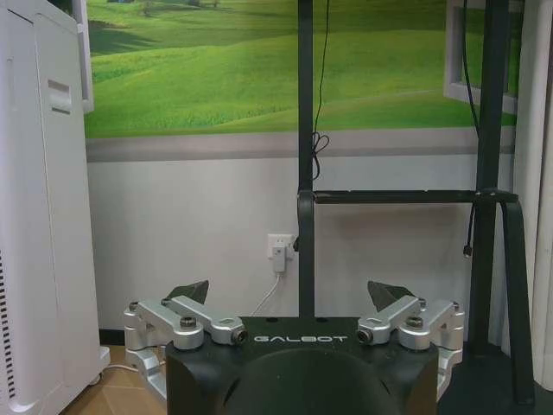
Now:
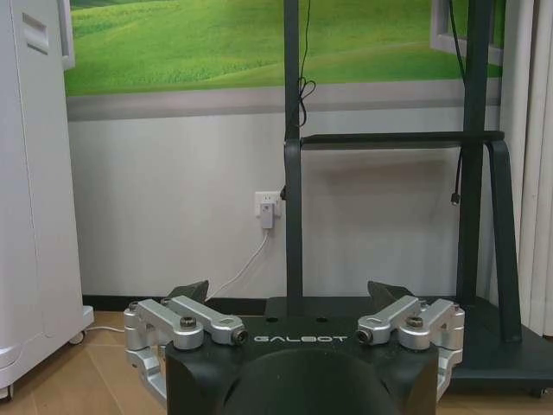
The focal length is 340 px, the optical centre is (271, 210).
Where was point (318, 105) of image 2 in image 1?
[331, 150]
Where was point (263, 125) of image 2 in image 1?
[277, 170]
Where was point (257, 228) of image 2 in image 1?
[270, 270]
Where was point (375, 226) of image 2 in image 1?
[386, 270]
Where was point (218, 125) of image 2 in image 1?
[232, 169]
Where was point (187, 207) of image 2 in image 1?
[201, 248]
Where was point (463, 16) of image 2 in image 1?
[477, 65]
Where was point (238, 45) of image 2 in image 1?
[253, 91]
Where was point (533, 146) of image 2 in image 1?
[548, 201]
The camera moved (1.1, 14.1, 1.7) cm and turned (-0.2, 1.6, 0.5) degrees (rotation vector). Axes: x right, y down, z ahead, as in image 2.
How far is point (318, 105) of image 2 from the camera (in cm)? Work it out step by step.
Same point in image 1: (331, 150)
Lens distortion: small
Without the rotation = (331, 150) rotated by (0.2, -1.6, -0.5) degrees = (321, 149)
Shift in y = 149 - 105 = 44 px
Pixels from centre = 149 - 210 = -61 px
Depth = (focal length · move down - pixels from centre · move ahead) / shift = (340 · 14.1 - (-61) · 1.7) / 44 = (4794 - (-103.7)) / 44 = 4897.7 / 44 = 111.3 cm
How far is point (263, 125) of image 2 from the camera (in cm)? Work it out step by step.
Same point in image 1: (277, 170)
Lens distortion: small
Without the rotation = (277, 170) rotated by (0.2, -1.6, -0.5) degrees = (267, 169)
Shift in y = 169 - 125 = 44 px
Pixels from centre = 169 - 210 = -41 px
Depth = (focal length · move down - pixels from centre · move ahead) / shift = (340 · 14.1 - (-41) · 1.7) / 44 = (4794 - (-69.7)) / 44 = 4863.7 / 44 = 110.5 cm
